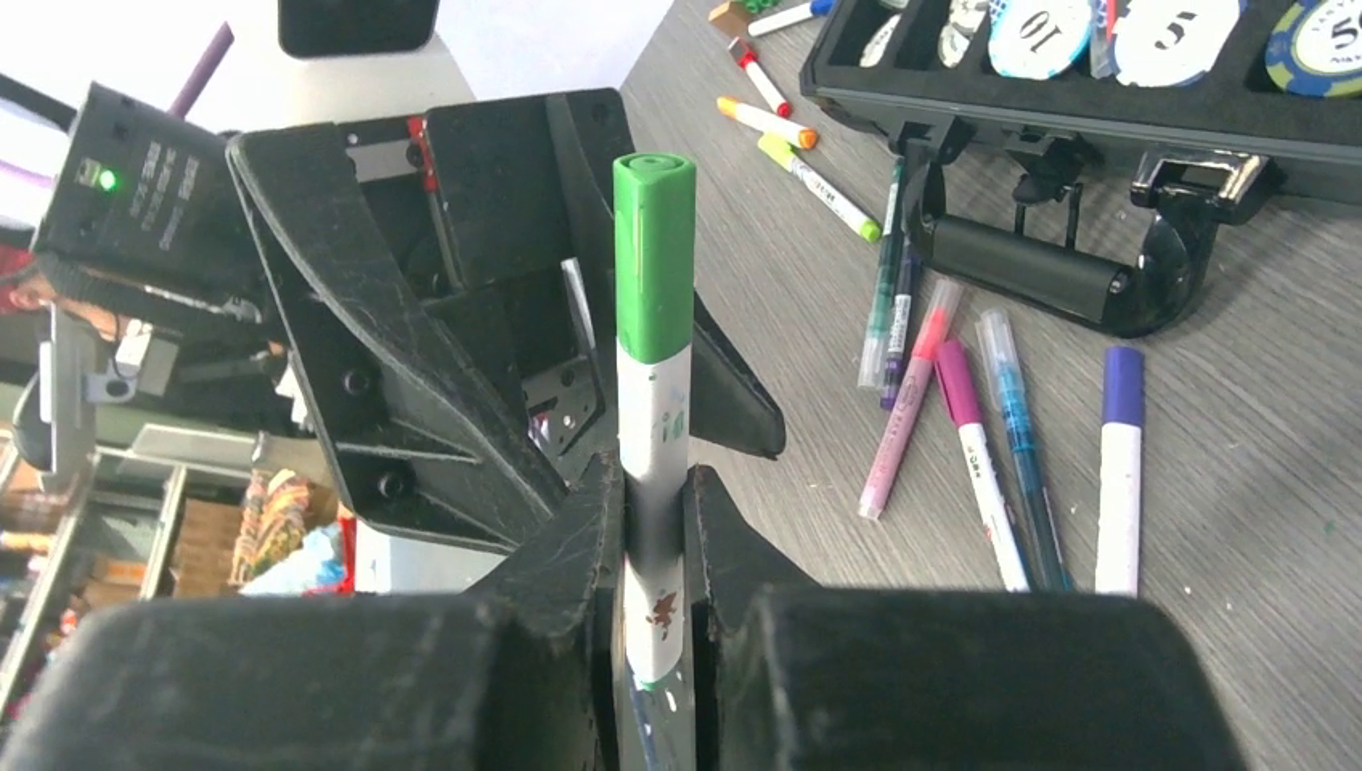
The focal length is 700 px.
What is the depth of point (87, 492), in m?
3.664
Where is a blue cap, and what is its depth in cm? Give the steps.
Position in the image: (1123, 384)
Opposite edges: (1124, 347), (1124, 423)
Size in pixels = 423 - 347 = 76 px
True size ~ 2.9 cm
Distance = focal length * true size / size in pixels = 700 * 2.9 / 76 = 26.7 cm
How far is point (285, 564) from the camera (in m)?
3.181
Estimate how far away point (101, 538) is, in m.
3.539
